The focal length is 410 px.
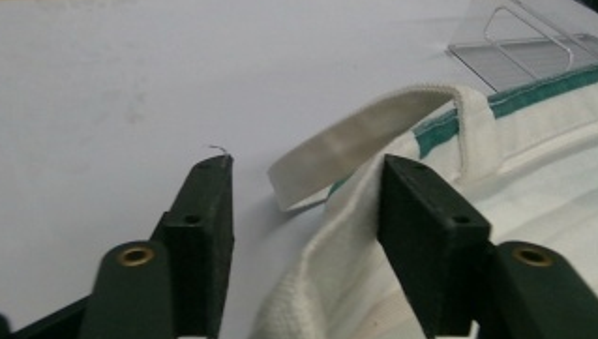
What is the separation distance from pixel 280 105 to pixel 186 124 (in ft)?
0.251

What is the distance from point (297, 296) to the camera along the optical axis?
0.083 meters

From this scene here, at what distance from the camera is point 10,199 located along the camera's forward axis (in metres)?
0.214

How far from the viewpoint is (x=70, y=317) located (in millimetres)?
64

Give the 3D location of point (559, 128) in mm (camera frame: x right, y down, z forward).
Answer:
(115, -18, 190)

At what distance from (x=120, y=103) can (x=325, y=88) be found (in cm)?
16.5

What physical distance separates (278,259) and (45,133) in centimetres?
17.1

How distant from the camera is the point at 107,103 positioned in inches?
11.08

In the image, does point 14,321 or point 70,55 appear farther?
point 70,55

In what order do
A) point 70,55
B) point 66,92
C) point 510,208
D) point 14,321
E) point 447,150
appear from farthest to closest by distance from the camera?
1. point 70,55
2. point 66,92
3. point 510,208
4. point 14,321
5. point 447,150

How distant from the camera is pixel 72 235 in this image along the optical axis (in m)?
0.208

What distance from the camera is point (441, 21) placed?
0.492 m

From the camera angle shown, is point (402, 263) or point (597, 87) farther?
point (597, 87)

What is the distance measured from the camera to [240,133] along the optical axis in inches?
11.35

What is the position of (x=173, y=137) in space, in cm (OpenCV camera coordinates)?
(-8.6, -2.2, 27.2)

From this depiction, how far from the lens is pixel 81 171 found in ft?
0.777

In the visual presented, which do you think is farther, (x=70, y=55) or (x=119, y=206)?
(x=70, y=55)

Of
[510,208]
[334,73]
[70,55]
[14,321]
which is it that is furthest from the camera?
[334,73]

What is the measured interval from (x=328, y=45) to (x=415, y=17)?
0.481ft

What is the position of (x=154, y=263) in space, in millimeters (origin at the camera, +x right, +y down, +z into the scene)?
(-24, 16, 66)

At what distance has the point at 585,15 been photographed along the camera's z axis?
0.534 metres

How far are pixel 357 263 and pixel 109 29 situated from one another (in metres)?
0.339

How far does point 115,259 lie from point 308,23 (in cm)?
39.6
